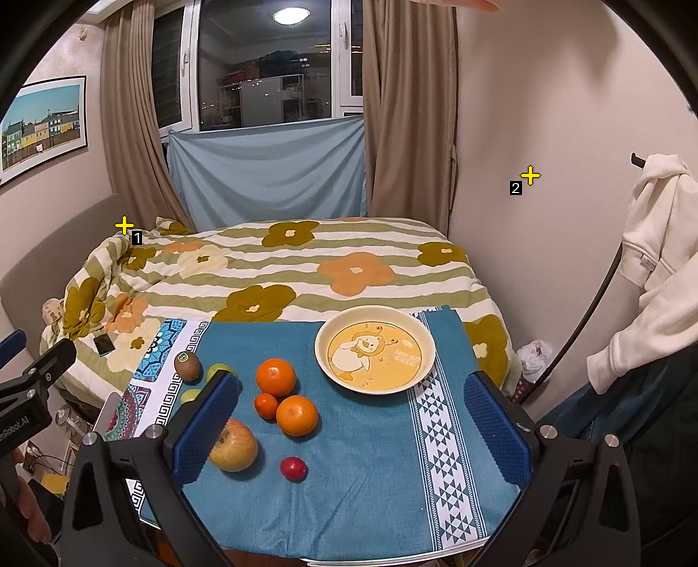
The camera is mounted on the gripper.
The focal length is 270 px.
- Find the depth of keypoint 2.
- 0.753 m
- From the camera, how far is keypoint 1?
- 1.255 m
